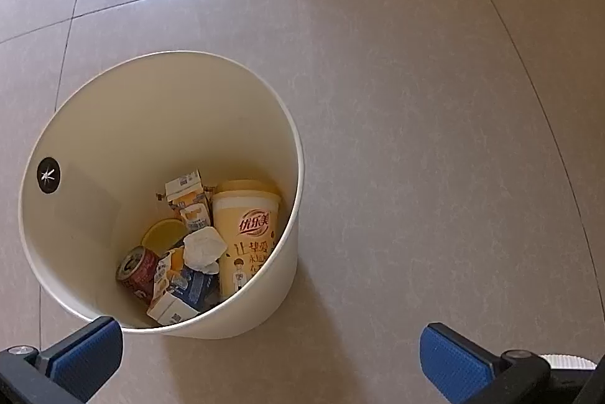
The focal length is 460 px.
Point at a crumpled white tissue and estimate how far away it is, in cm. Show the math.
Location: (204, 248)
Edge pixels: (197, 271), (210, 226)
Size in the image = sqrt((210 - 197)**2 + (271 - 226)**2) = 47 px
Physical size ~ 4.9 cm
Depth = focal length * physical size / size in the image = 460 * 4.9 / 47 = 48.0 cm
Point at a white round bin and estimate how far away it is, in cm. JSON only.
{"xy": [90, 126], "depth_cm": 41.1}
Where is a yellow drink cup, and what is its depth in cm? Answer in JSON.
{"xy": [249, 236], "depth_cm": 47.9}
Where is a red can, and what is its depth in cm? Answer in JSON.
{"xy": [138, 269], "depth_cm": 46.7}
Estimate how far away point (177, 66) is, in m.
0.40
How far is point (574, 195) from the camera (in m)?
0.58
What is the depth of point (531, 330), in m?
0.53
